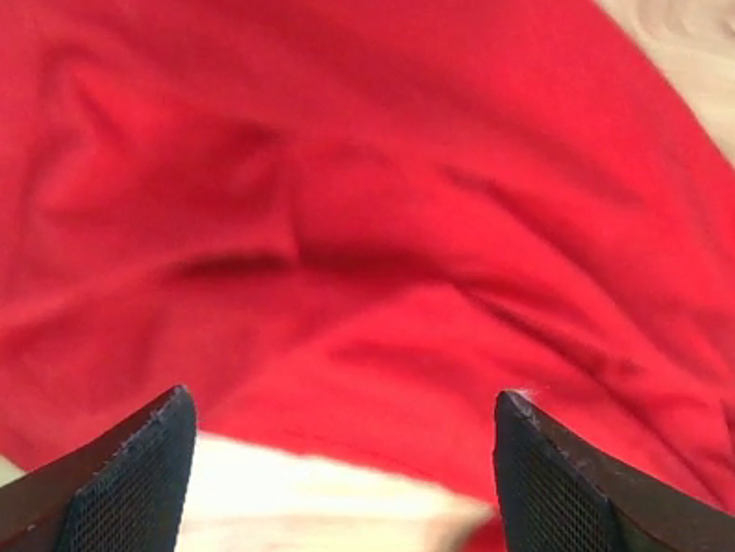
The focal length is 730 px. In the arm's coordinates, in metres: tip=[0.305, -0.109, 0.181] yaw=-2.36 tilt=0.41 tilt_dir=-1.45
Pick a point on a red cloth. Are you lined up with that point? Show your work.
Red cloth: at (311, 156)
Going straight down, the gripper lands at: (240, 151)
Error right in the picture ≈ 0.029 m
Error up in the picture ≈ -0.005 m
Picture right, in the arm's axes = (cos(yaw), sin(yaw)) = (cos(-2.36), sin(-2.36)) = (-0.710, -0.704)
Picture up, in the arm's axes = (-sin(yaw), cos(yaw)) = (0.704, -0.710)
Move = error right × picture right + error up × picture up = 0.029 × (-0.710, -0.704) + (-0.005) × (0.704, -0.710) = (-0.024, -0.017) m
Target = tip + move = (0.305, -0.109) + (-0.024, -0.017) = (0.281, -0.126) m
Distance to move = √((-0.024)² + (-0.017)²) = 0.029 m
Lined up (within 0.02 m)? 0.029 ≥ 0.02, so no
